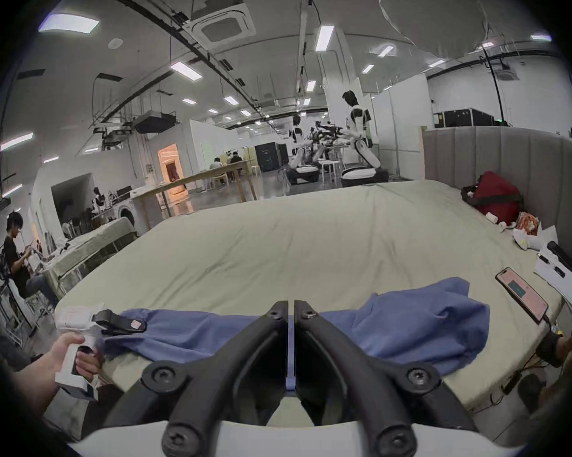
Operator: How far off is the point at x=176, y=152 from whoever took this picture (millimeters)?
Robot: It's about 6262 millimeters away.
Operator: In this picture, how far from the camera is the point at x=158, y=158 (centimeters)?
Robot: The point at x=158, y=158 sits about 623.4 centimeters away.
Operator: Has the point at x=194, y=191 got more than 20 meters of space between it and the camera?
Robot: nope
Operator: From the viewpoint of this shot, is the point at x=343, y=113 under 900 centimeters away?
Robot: yep
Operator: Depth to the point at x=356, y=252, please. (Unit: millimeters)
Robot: I'd say 421 millimeters.
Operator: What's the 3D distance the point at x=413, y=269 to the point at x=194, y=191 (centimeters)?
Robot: 783.2 centimeters or so.
